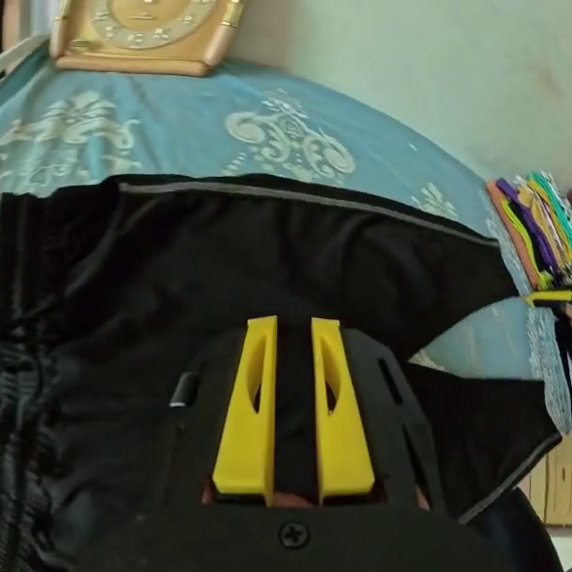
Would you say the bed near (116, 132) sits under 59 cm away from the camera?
yes
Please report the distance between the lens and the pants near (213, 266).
23.6 cm
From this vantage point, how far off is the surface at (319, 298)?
26.4 cm
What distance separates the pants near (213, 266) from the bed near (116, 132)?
23.1 cm
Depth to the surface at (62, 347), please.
15.7 cm
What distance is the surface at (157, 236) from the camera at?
22.2 cm
